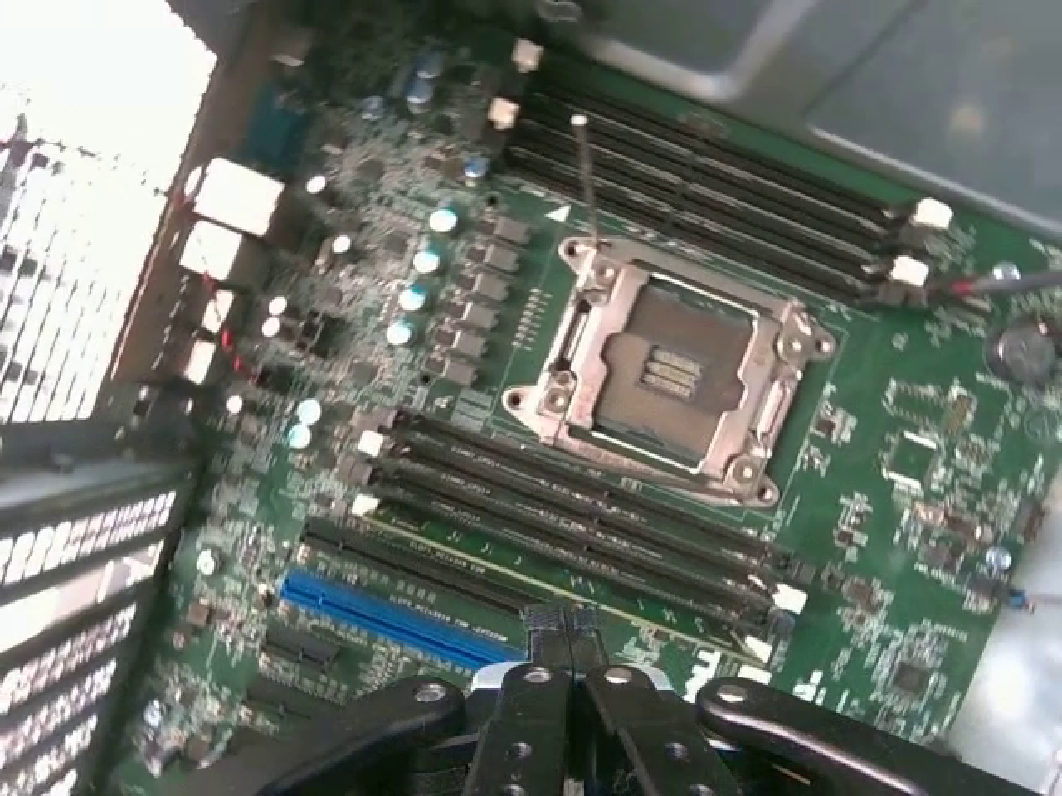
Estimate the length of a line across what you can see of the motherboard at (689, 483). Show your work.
True span ~ 29.8 cm
Opposite edges: (209, 387), (1023, 550)
Span in pixels = sqrt((1023 - 209)**2 + (550 - 387)**2) = 830 px
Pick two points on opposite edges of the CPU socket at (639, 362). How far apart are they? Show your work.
True span ~ 8.4 cm
Opposite edges: (559, 333), (785, 415)
Span in pixels = sqrt((785 - 559)**2 + (415 - 333)**2) = 240 px
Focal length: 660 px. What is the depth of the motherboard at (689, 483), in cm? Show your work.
Distance = focal length * true span / span in pixels = 660 * 29.8 / 830 = 23.7 cm
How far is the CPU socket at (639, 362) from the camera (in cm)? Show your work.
Distance = focal length * true span / span in pixels = 660 * 8.4 / 240 = 23.1 cm
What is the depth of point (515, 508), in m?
0.231
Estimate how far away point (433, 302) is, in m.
0.229
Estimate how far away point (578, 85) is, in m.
0.227
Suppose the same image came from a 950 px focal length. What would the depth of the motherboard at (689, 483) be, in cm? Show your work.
Distance = focal length * true span / span in pixels = 950 * 29.8 / 830 = 34.1 cm
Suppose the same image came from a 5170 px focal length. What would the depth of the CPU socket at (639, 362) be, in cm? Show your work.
Distance = focal length * true span / span in pixels = 5170 * 8.4 / 240 = 180.9 cm
